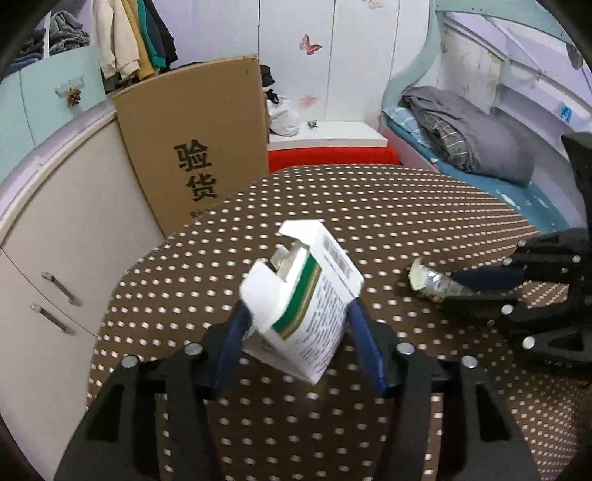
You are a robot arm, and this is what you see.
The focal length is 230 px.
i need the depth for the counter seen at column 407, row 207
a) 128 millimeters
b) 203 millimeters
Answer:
b
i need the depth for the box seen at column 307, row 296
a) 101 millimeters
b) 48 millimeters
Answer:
a
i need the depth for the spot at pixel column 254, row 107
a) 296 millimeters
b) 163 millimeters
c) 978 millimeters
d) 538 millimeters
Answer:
d
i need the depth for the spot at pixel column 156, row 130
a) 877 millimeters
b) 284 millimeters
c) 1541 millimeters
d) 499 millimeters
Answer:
d
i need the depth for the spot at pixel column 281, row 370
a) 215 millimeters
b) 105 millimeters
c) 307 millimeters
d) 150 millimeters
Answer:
b
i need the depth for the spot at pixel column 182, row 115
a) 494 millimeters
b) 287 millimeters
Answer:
a
